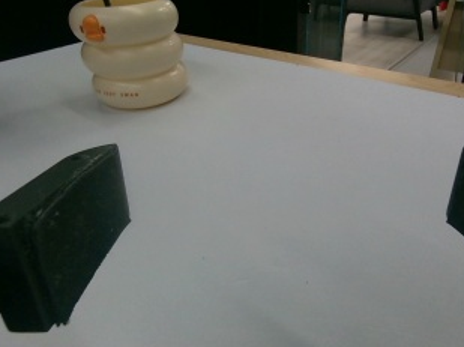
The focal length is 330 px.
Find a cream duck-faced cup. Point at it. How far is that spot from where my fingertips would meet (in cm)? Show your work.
Where the fingertips would meet: at (295, 185), depth ~ 11.2 cm
Cream duck-faced cup: at (125, 30), depth ~ 29.5 cm
Forward = object depth - fingertip depth = 29.5 - 11.2 = 18.3 cm
Right of the fingertips ~ -14.0 cm
Down from the fingertips ~ -13.0 cm
Straight-line distance = sqrt(forward**2 + right**2 + down**2) = sqrt(18.3**2 + (-14.0)**2 + (-13.0)**2) = 26.5 cm
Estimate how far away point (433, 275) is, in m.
0.168
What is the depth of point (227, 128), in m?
0.307
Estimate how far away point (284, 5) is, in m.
1.458
